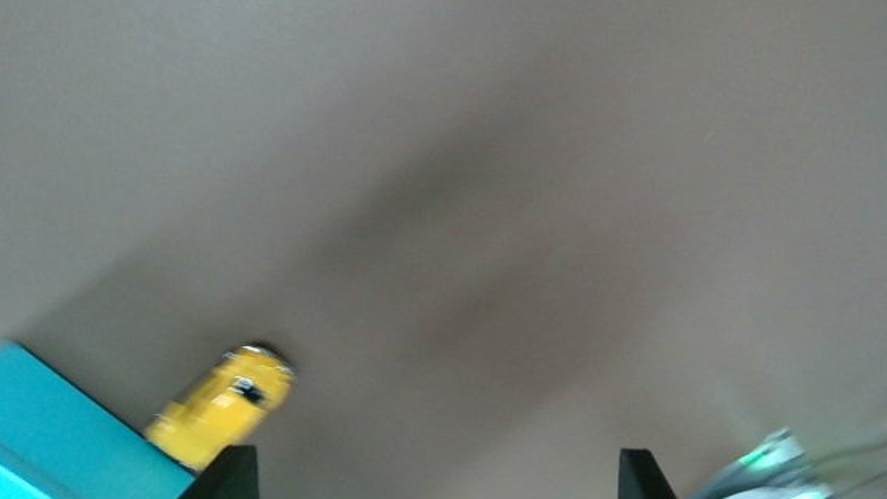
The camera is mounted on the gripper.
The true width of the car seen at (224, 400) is 1.9 inches.
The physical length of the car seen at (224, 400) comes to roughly 3.8 inches.
